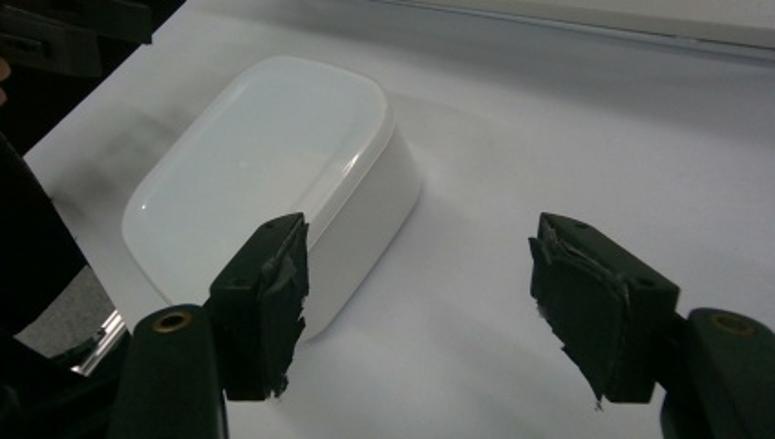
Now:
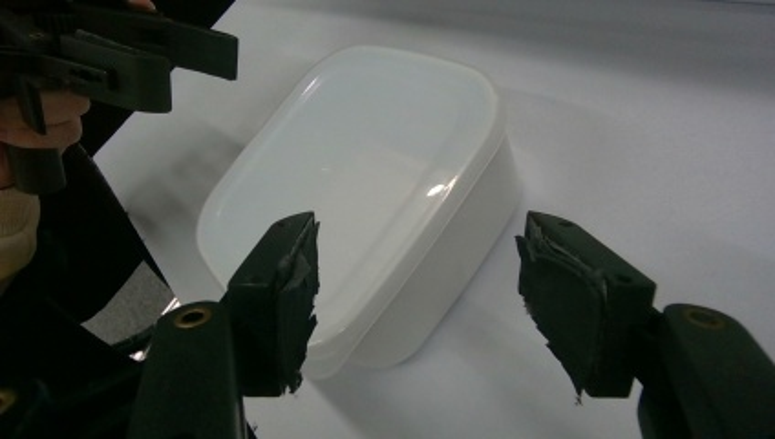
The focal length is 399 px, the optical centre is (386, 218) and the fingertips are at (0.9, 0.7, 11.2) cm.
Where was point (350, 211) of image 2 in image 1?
[261, 199]
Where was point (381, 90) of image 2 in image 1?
[295, 94]
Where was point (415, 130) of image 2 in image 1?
[320, 128]
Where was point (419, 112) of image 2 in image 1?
[324, 112]
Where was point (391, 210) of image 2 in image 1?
[294, 197]
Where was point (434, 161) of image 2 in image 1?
[333, 154]
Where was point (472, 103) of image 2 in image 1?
[367, 104]
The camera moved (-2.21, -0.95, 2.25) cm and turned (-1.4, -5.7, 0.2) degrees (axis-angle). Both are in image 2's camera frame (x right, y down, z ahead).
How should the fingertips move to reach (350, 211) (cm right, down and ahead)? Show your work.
Match in image 1: (261, 199)
Lens distortion: small
Corrected for the turn = (261, 199) rotated by (1.4, 5.7, -0.2) degrees = (303, 190)
Disparity in x = 303 - 350 = -47 px
Pixels from centre = 303 - 386 = -83 px
Depth = (focal length * move right - pixels from centre * move ahead) / disparity = (399 * (-2.21) - (-83) * 2.25) / (-47) = (-881.79 - (-186.75)) / (-47) = -695.04 / (-47) = 14.8 cm
Right of the camera = (x - centre x) * depth / focal length = (350 - 386) * 14.8 / 399 = -1.3 cm
Down from the camera = (y - centre y) * depth / focal length = (211 - 218) * 14.8 / 399 = -0.3 cm
From the fingertips = (right, down, depth) - fingertips = (-1.3, -0.3, 14.8) - (0.9, 0.7, 11.2) = (-2.2, -1.0, 3.6) cm
Between the fingers? no
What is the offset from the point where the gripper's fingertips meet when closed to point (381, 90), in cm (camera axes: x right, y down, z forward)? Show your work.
Match in image 1: (295, 94)
Lens distortion: small
Corrected for the turn = (295, 94) rotated by (1.4, 5.7, -0.2) degrees = (335, 86)
Disparity in x = 335 - 381 = -46 px
Pixels from centre = 335 - 386 = -51 px
Depth = (focal length * move right - pixels from centre * move ahead) / disparity = (399 * (-2.21) - (-51) * 2.25) / (-46) = (-881.79 - (-114.75)) / (-46) = -767.04 / (-46) = 16.7 cm
Right of the camera = (x - centre x) * depth / focal length = (381 - 386) * 16.7 / 399 = -0.2 cm
Down from the camera = (y - centre y) * depth / focal length = (90 - 218) * 16.7 / 399 = -5.4 cm
From the fingertips = (right, down, depth) - fingertips = (-0.2, -5.4, 16.7) - (0.9, 0.7, 11.2) = (-1.1, -6.1, 5.5) cm
Between the fingers? no
